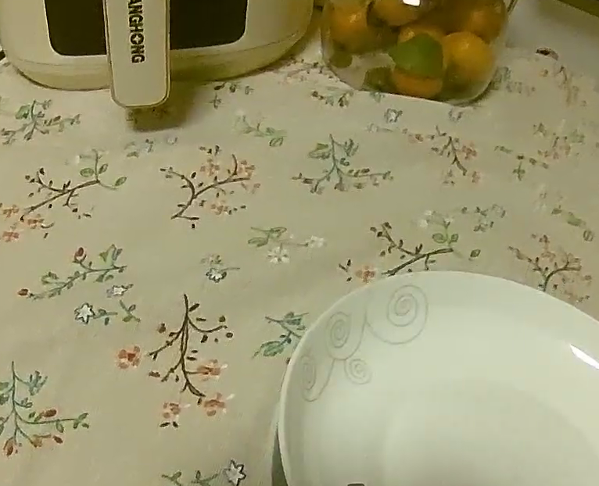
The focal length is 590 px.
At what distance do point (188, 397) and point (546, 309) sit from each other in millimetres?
153

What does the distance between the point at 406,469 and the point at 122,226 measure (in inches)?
7.49

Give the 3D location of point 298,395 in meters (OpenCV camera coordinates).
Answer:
(0.000, 0.048, 0.179)

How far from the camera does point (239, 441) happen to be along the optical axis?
0.720 ft

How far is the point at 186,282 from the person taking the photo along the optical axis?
10.77 inches

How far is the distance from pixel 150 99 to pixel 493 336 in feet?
0.742

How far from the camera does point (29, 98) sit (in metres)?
0.369

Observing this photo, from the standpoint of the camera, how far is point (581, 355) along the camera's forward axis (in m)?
0.217

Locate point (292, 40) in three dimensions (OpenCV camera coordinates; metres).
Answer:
(-0.006, -0.151, 0.412)

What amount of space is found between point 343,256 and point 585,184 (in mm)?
205

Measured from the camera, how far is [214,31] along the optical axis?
36.3cm

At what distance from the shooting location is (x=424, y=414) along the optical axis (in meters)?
0.199

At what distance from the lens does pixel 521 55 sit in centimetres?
49.2

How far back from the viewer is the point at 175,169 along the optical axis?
32.3 cm

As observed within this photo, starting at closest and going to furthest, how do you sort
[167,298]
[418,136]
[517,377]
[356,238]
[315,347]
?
[315,347]
[517,377]
[167,298]
[356,238]
[418,136]

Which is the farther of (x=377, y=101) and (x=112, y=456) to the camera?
(x=377, y=101)

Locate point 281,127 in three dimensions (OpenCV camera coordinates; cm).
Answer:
(-1.1, -7.2, 35.8)

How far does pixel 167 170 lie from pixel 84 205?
0.050m

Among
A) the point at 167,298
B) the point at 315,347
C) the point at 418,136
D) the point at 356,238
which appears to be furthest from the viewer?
the point at 418,136

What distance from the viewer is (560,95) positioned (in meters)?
0.466

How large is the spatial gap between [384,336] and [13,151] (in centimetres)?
26.0

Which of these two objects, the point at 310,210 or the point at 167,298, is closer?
the point at 167,298

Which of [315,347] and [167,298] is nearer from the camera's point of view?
[315,347]
